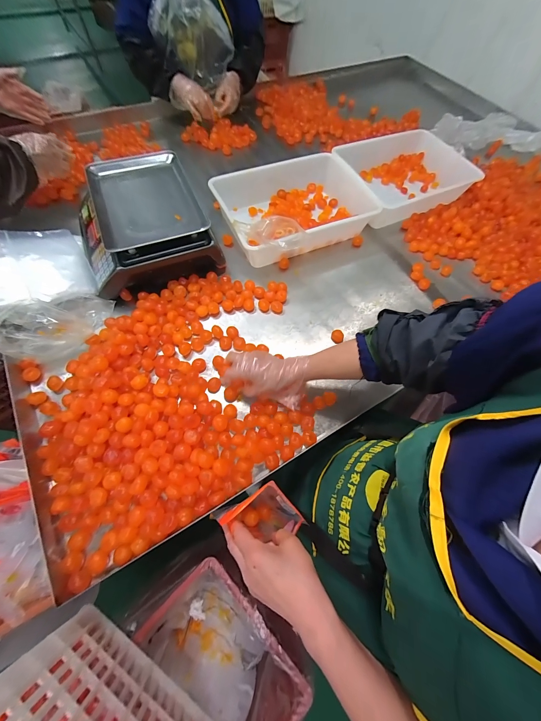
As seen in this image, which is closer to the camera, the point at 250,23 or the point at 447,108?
the point at 250,23

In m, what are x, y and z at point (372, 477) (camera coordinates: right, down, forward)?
(0.148, 0.170, 0.365)

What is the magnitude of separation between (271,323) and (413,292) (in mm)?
412

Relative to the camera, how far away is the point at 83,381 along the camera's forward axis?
0.542 metres

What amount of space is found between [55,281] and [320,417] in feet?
2.302

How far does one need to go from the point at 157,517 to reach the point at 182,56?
4.661ft

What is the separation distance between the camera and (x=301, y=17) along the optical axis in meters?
1.742

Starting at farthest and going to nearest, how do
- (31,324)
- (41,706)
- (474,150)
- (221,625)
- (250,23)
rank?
(474,150) > (250,23) > (221,625) > (31,324) > (41,706)

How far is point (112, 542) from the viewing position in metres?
0.423

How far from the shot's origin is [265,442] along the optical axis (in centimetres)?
49.5

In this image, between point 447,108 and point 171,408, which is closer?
point 171,408

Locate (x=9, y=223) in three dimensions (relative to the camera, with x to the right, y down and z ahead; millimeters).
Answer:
(-726, -380, 701)

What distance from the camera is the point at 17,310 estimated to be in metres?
0.484

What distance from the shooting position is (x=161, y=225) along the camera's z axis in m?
0.590

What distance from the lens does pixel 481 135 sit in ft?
3.293

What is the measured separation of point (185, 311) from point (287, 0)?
249.7cm

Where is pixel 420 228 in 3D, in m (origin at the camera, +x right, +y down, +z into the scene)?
(0.473, -0.415, 0.796)

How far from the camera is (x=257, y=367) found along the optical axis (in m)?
0.499

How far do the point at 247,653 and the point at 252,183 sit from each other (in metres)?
1.202

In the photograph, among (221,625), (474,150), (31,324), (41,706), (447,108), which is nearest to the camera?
(41,706)

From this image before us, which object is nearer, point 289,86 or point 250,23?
point 250,23

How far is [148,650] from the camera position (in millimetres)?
544

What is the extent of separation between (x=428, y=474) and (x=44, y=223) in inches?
41.93
